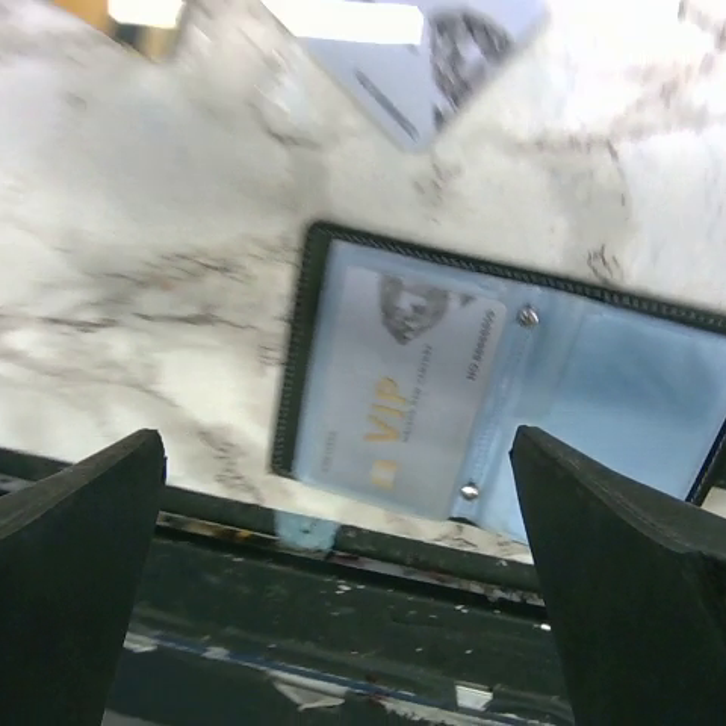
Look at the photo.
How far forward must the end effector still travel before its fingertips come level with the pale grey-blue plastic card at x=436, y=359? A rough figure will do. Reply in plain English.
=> The forward offset of the pale grey-blue plastic card from the gripper's fingertips along the tool axis is 51mm.
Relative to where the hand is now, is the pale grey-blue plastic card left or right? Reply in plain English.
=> The side of the gripper that the pale grey-blue plastic card is on is the right.
